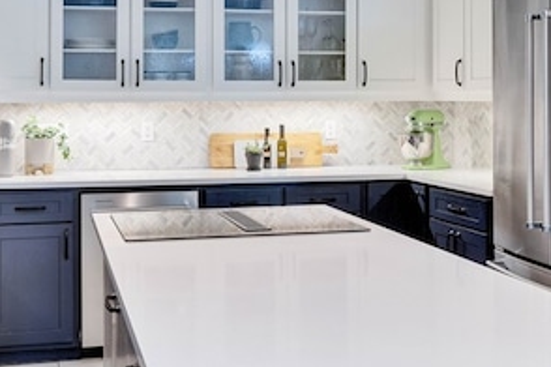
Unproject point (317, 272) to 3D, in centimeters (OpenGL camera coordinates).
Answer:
(10, -21, -196)

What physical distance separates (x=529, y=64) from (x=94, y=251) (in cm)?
229

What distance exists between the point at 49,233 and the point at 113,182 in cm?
41

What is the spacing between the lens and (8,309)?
12.9ft

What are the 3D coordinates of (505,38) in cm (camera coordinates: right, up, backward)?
(93, 59, -320)

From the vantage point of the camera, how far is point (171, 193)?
413 cm

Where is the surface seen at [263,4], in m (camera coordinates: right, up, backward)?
(-0.07, 1.03, -4.45)

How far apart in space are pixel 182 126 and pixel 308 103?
798mm

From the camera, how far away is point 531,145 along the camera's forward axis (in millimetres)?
3021

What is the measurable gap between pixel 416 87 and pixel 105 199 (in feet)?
6.45

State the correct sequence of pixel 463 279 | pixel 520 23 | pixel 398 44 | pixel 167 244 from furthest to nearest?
pixel 398 44 > pixel 520 23 > pixel 167 244 > pixel 463 279

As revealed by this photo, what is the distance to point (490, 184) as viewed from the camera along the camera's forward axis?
3.83 metres

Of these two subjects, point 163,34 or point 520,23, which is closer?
point 520,23

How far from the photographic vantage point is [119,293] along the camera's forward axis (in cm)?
174

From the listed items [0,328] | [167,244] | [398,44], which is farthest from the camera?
[398,44]

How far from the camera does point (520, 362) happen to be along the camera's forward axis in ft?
4.35

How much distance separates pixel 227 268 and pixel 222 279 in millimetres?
122

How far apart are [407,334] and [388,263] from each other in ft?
2.03

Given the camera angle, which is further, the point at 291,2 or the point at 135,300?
the point at 291,2

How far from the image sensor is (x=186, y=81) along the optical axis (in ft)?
14.3

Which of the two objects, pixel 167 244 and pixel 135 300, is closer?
pixel 135 300

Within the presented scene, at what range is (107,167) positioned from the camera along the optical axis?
454cm

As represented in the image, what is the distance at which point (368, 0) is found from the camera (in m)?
4.61
